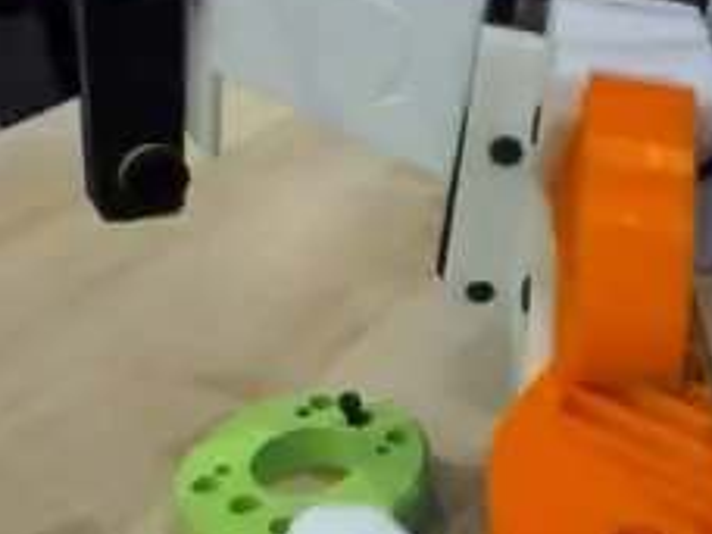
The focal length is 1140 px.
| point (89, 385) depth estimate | 20in |
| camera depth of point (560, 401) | 7in |
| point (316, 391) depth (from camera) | 19in |
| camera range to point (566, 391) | 7in |
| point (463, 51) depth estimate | 11in |
